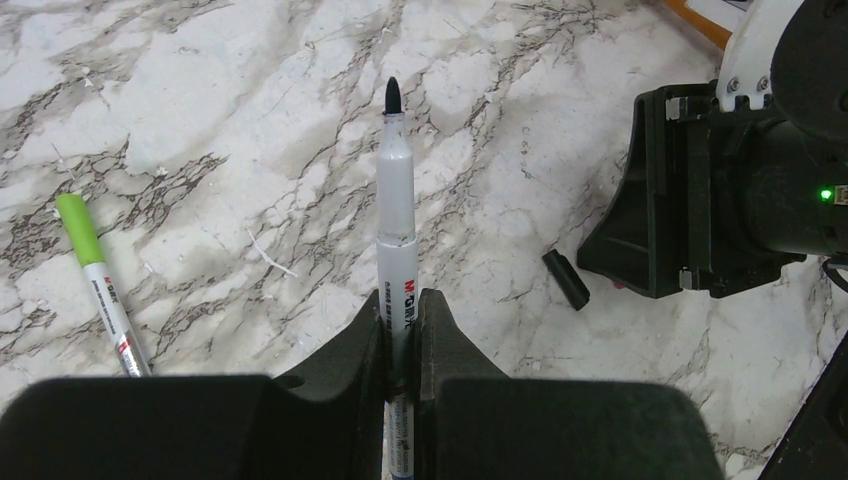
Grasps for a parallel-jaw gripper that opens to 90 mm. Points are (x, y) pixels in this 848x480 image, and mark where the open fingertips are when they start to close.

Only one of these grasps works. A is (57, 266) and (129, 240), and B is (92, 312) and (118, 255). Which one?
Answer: A

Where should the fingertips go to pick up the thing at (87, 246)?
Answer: [[72, 296], [136, 271]]

